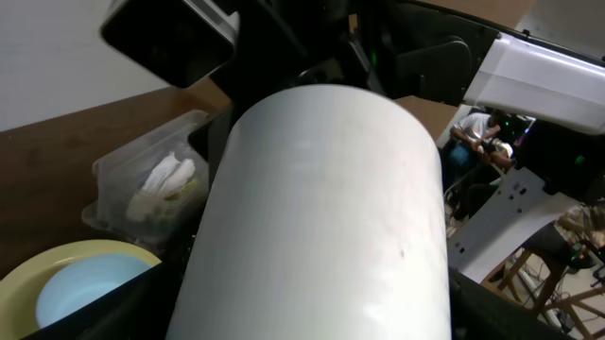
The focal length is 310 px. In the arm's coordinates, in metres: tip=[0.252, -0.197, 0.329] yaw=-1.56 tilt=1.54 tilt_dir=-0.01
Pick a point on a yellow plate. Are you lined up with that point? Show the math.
Yellow plate: at (22, 284)
Where the gripper would land, going straight down: (301, 278)
Gap right in the picture ≈ -0.212 m
Gap up in the picture ≈ 0.179 m
Picture right, in the arm's axes = (cos(yaw), sin(yaw)) = (cos(-1.56), sin(-1.56)) = (0.011, -1.000)
Picture up, in the arm's axes = (-sin(yaw), cos(yaw)) = (1.000, 0.011)
Move = gap right × picture right + gap up × picture up = -0.212 × (0.011, -1.000) + 0.179 × (1.000, 0.011) = (0.177, 0.214) m
New position = tip + move = (0.252, -0.197) + (0.177, 0.214) = (0.429, 0.017) m
Distance to move = √(0.177² + 0.214²) = 0.278 m
Lined up (within 0.02 m)? 0.278 ≥ 0.02, so no
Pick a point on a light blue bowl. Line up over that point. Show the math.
Light blue bowl: at (95, 275)
Where the gripper would land, going straight down: (301, 278)
Gap right in the picture ≈ -0.148 m
Gap up in the picture ≈ 0.206 m
Picture right, in the arm's axes = (cos(yaw), sin(yaw)) = (cos(-1.56), sin(-1.56)) = (0.011, -1.000)
Picture up, in the arm's axes = (-sin(yaw), cos(yaw)) = (1.000, 0.011)
Move = gap right × picture right + gap up × picture up = -0.148 × (0.011, -1.000) + 0.206 × (1.000, 0.011) = (0.204, 0.150) m
New position = tip + move = (0.252, -0.197) + (0.204, 0.150) = (0.456, -0.047) m
Distance to move = √(0.204² + 0.150²) = 0.253 m
Lined up to begin with (within 0.02 m)? 0.253 ≥ 0.02, so no
